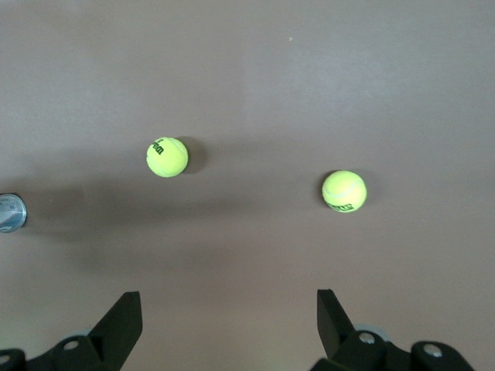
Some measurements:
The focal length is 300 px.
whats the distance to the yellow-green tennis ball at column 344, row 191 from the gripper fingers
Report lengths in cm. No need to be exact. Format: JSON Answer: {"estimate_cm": 35}
